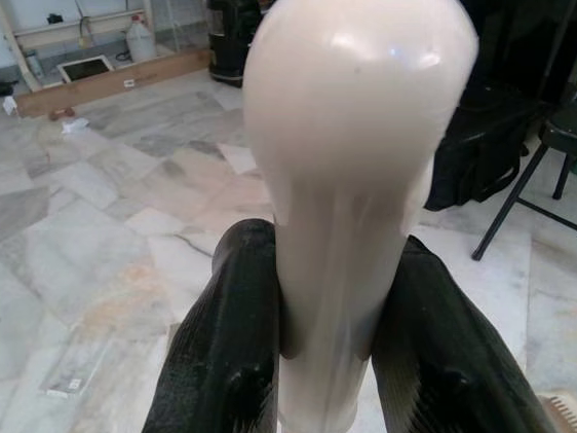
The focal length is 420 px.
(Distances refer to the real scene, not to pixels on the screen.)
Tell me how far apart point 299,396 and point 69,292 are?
1147 millimetres

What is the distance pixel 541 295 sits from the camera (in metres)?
1.003

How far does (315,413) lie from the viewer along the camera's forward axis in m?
0.101

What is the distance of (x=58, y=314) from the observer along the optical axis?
1.031 m

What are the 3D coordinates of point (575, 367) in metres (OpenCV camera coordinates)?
(0.597, 0.314, 0.867)

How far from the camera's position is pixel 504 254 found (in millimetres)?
1112

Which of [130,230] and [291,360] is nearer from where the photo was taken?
[291,360]

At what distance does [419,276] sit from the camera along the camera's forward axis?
7.0 centimetres

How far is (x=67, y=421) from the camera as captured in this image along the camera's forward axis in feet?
2.750

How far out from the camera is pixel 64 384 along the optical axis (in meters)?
0.895

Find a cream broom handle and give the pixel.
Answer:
[355, 174]

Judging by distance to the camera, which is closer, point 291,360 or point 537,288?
point 291,360

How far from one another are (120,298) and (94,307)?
2.45 inches

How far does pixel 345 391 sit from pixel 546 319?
1054 millimetres

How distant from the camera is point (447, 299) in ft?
0.210

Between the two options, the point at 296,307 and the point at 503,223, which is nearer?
the point at 296,307

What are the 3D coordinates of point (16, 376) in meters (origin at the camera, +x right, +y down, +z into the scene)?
(-0.589, 0.348, 0.913)

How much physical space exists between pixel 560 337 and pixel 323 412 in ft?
3.387
